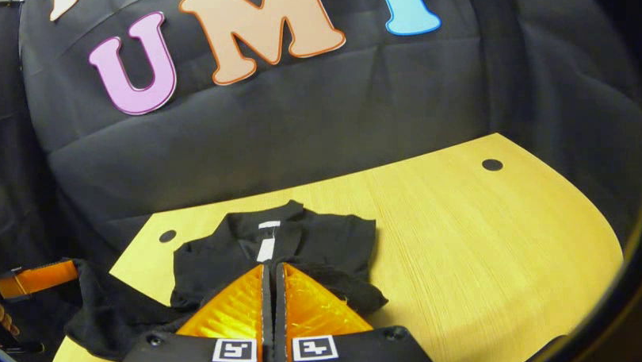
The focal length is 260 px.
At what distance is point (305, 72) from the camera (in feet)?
1.981

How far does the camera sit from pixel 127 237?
32.82 inches

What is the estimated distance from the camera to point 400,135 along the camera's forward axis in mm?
710

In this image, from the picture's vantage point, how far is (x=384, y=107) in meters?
0.666

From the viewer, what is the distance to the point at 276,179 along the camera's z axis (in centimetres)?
74.6

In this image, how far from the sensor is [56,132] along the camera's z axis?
56.2cm

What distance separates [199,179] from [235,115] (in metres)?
0.255

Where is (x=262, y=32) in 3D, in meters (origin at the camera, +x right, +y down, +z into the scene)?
(-0.122, -0.414, 0.536)

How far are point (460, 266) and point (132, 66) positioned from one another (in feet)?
3.031

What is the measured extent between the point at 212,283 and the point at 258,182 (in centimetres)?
39.3

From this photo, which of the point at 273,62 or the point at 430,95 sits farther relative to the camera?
the point at 430,95

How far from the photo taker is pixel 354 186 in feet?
2.143

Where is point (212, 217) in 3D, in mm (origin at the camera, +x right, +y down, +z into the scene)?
(-291, 115, 656)

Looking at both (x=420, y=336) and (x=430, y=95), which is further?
(x=430, y=95)

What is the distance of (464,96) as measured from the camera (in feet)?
2.158

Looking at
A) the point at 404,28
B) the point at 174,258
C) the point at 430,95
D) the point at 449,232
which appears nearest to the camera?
the point at 449,232

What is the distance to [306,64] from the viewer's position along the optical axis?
1.946ft

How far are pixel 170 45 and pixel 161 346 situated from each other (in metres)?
0.736

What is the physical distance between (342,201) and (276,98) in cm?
33.3

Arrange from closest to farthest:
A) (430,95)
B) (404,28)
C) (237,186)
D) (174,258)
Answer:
(174,258), (404,28), (430,95), (237,186)

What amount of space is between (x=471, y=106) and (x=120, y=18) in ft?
3.517

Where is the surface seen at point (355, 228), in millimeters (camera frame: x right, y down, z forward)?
(71, 104, 507)

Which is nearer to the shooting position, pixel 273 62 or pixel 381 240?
pixel 381 240
